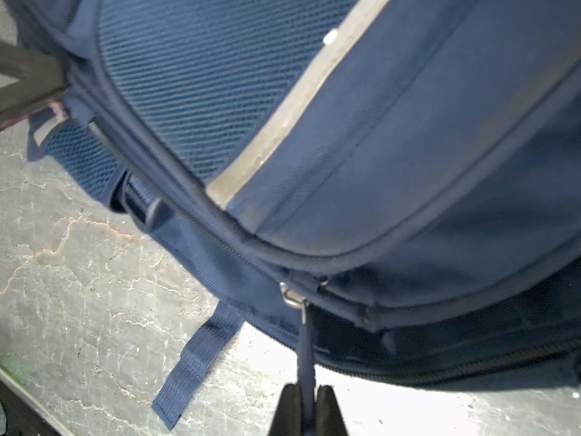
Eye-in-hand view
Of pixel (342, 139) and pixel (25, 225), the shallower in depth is pixel (342, 139).
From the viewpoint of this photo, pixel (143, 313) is 0.264 m away.
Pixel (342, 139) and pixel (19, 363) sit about 0.412 m from each other.
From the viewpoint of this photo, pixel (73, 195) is 0.301 m away.
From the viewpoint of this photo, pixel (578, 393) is 0.145 m away.
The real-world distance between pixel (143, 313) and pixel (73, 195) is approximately 0.128 m.
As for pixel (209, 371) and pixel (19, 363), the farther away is pixel (19, 363).
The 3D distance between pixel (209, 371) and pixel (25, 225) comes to 0.248 m.
